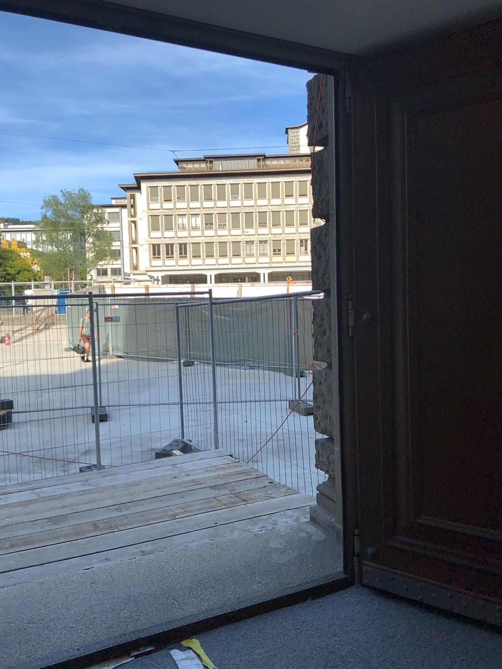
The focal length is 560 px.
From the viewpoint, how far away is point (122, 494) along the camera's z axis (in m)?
4.68

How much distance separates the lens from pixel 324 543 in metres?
3.61

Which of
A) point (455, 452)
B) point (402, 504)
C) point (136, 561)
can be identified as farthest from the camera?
point (136, 561)

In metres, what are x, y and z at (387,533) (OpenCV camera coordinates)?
(0.73, 1.10, 2.99)

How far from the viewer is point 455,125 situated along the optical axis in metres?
2.65

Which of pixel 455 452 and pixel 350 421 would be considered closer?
pixel 455 452

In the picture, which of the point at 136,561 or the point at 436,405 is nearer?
the point at 436,405

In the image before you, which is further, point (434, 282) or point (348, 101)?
point (348, 101)

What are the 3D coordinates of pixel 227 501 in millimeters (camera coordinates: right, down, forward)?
(-179, 1396, 4461)

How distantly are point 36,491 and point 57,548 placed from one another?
4.23 feet

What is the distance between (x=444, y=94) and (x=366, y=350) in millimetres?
1324

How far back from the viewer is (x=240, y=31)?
2.65 meters

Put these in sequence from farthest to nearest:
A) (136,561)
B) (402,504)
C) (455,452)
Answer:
(136,561), (402,504), (455,452)

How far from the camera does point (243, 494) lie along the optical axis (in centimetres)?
462

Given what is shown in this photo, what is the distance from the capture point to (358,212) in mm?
3008

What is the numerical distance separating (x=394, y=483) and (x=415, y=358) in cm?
68

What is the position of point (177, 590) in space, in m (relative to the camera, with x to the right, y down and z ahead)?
(-0.39, 1.43, 3.02)

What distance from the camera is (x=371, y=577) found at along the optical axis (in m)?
3.05

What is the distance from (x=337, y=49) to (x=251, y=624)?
9.83 ft

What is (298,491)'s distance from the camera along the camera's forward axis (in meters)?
4.66

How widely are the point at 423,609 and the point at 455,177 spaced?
2.17 meters

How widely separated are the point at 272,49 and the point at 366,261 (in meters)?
1.19

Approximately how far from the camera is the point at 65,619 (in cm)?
277
